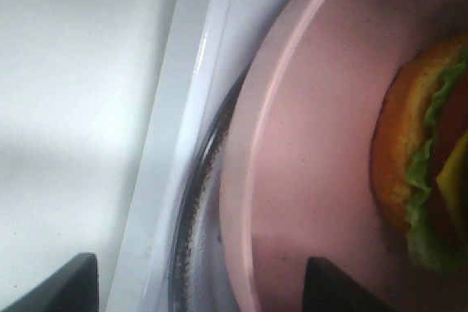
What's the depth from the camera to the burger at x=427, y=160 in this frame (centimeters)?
Estimated at 16.7 cm.

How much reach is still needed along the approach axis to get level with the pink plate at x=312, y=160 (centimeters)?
Approx. 6.5 cm.

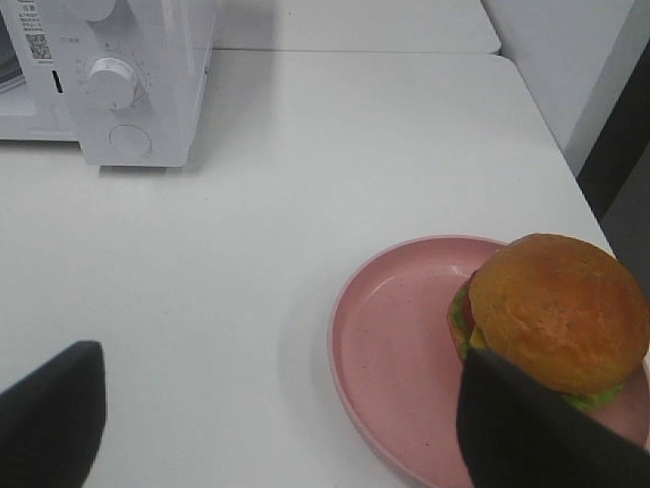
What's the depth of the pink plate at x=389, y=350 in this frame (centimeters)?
Estimated at 39.6 cm.

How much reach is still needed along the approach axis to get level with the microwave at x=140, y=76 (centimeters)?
Approx. 36.5 cm.

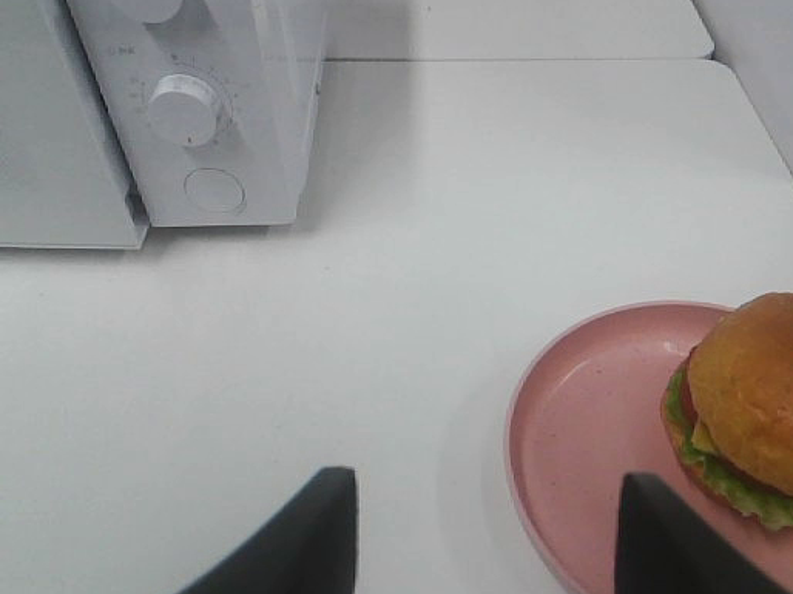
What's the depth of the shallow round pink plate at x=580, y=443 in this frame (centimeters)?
Estimated at 40.7 cm.

